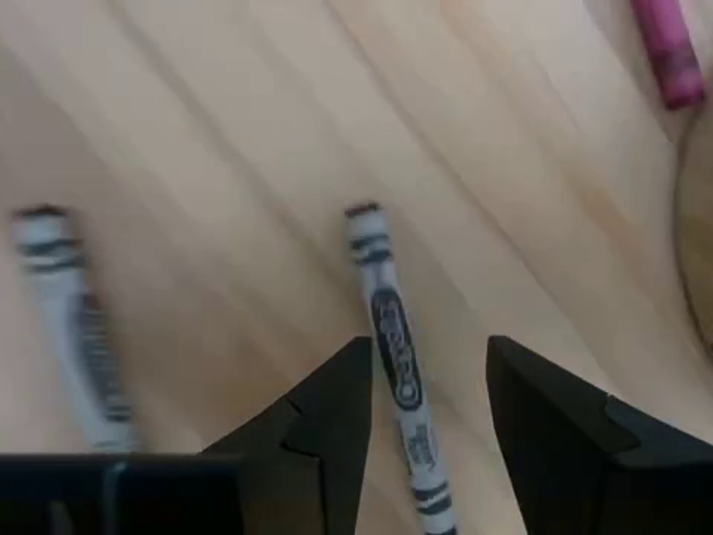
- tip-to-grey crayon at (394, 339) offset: Left by 1.0 centimetres, up by 0.0 centimetres, forward by 0.5 centimetres.
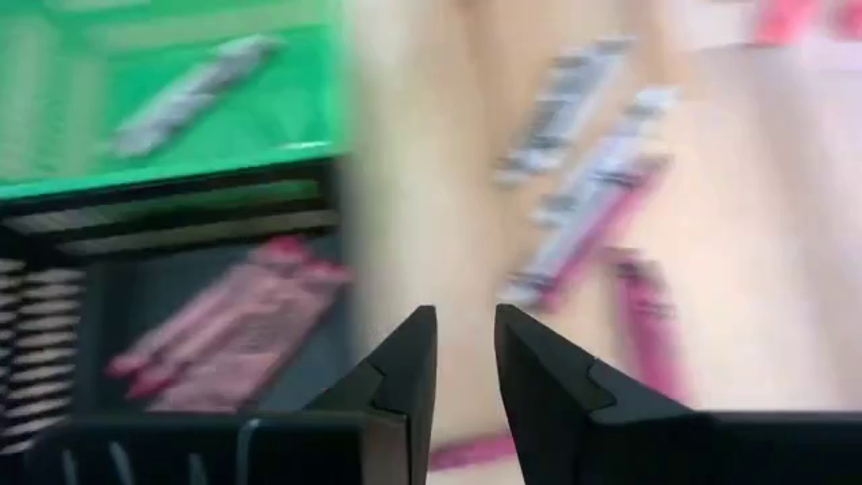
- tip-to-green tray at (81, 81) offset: Left by 18.1 centimetres, up by 5.6 centimetres, forward by 13.1 centimetres.
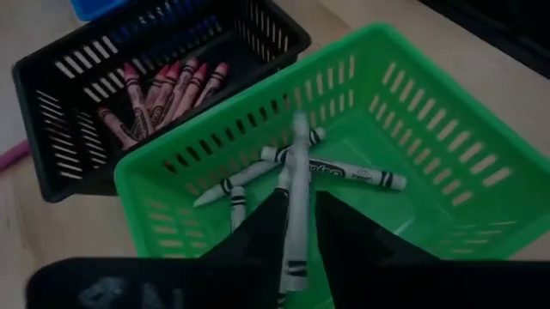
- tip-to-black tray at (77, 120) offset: Left by 14.6 centimetres, up by 1.5 centimetres, forward by 8.8 centimetres.
